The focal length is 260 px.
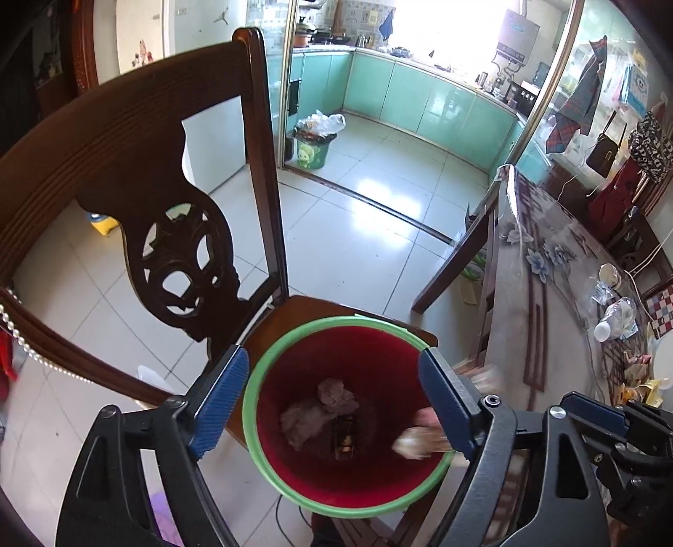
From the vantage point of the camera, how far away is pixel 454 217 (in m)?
1.539

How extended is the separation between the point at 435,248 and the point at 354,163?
0.850 meters

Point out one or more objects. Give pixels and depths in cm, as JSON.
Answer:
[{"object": "green-rimmed red bin", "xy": [295, 497], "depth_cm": 18.3}, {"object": "wooden chair", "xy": [126, 160], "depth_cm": 16.4}]

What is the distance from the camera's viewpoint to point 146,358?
80.0 cm

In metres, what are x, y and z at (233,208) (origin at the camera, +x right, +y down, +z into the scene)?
(-0.539, -0.375, 1.309)

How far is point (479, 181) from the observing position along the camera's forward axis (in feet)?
6.434

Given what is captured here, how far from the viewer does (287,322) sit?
1.863 ft

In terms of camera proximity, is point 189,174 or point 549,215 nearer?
point 549,215

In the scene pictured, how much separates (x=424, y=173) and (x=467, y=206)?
16.58 inches

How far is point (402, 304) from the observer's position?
3.640 feet

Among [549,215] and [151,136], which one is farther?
[549,215]

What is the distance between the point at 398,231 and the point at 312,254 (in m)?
0.506

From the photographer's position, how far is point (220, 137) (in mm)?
1177

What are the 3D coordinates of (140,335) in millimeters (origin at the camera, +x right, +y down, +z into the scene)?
(-797, 243, 840)

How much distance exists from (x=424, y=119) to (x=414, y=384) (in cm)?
252.2

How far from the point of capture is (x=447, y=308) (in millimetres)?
1131

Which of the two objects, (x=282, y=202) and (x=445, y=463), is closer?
(x=445, y=463)

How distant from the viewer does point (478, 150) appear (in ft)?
6.548
